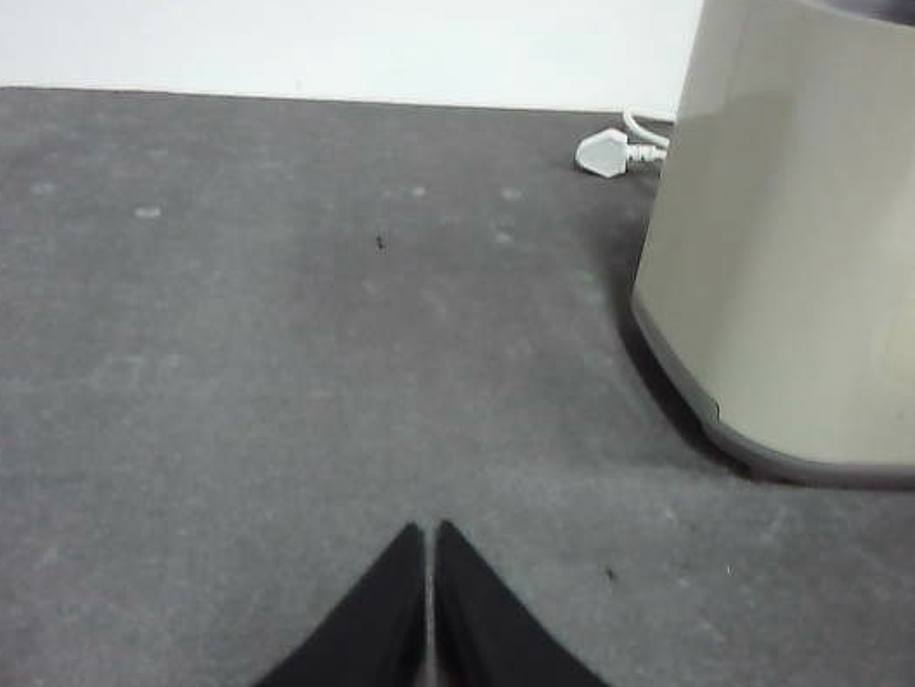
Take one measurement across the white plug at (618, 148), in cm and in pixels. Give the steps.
True span ≈ 3.0 cm
Opposite edges: (612, 129), (625, 169)
Span in pixels = sqrt((625 - 612)^2 + (169 - 129)^2) = 42 px
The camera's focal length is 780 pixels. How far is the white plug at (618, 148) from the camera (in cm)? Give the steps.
Depth = focal length * true span / span in pixels = 780 * 3.0 / 42 = 55.7 cm
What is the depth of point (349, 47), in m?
0.682
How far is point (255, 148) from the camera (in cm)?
59.4
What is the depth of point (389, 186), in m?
0.549
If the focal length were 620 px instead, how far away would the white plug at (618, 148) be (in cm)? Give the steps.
Depth = focal length * true span / span in pixels = 620 * 3.0 / 42 = 44.3 cm
